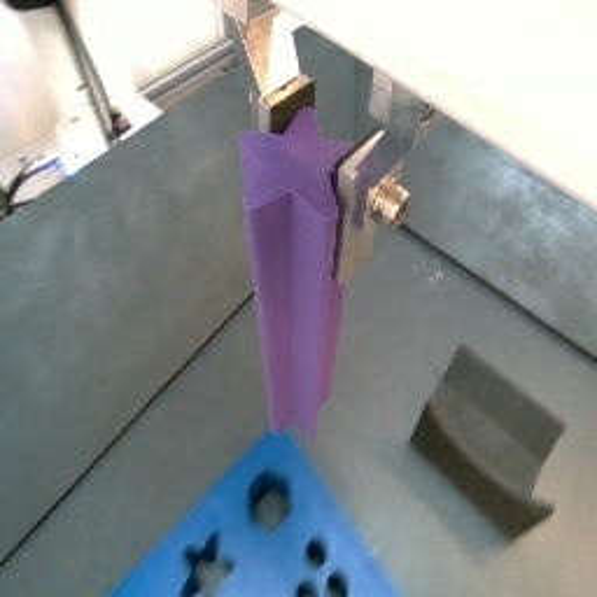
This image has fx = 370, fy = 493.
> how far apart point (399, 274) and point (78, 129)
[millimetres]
Roughly 488 mm.
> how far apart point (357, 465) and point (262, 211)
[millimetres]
Roughly 331 mm.
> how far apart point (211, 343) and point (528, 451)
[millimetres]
Roughly 382 mm.
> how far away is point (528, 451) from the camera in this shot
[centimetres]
That's 39.6 cm.
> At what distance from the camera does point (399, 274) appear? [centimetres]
It's 53.1 cm away.
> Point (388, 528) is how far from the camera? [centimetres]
The depth is 36.8 cm.
